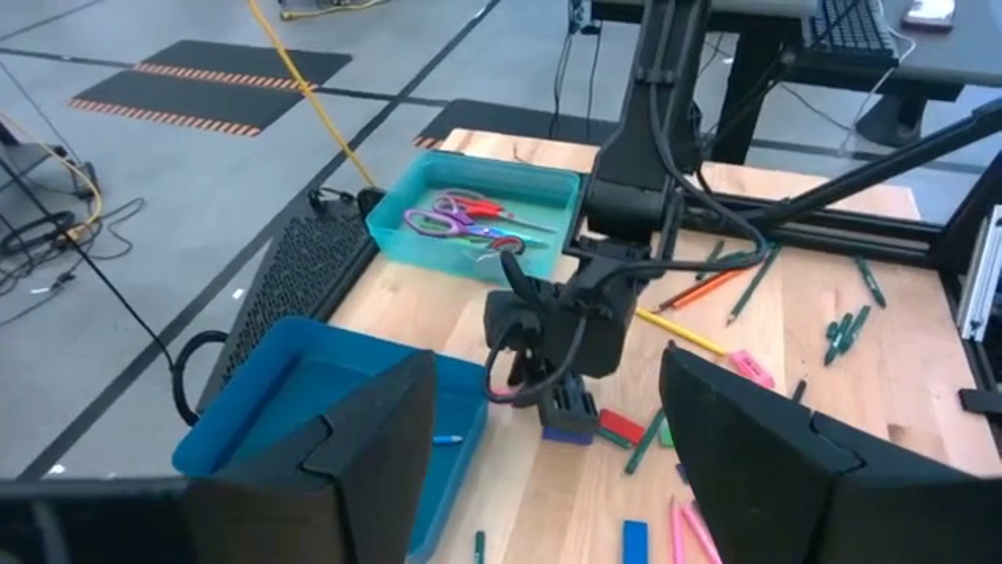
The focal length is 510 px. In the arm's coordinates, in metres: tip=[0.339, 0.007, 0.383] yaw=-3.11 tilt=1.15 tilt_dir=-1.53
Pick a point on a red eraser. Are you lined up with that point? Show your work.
Red eraser: at (614, 422)
Going straight down, the gripper lands: below the image
Offset right in the image ≈ 0.093 m
Offset up in the image ≈ 0.212 m
Image right, in the arm's axes = (cos(yaw), sin(yaw)) = (cos(-3.11), sin(-3.11)) = (-1.000, -0.032)
Image up, in the arm's axes = (-sin(yaw), cos(yaw)) = (0.032, -1.000)
Move = offset right · image right + offset up · image up = 0.093 · (-1.000, -0.032) + 0.212 · (0.032, -1.000) = (-0.086, -0.215) m
Goal = tip + move = (0.339, 0.007) + (-0.086, -0.215) = (0.253, -0.208) m
Length of the move = √((-0.086)² + (-0.215)²) = 0.232 m
Lined up (within 0.02 m)? 0.232 ≥ 0.02, so no
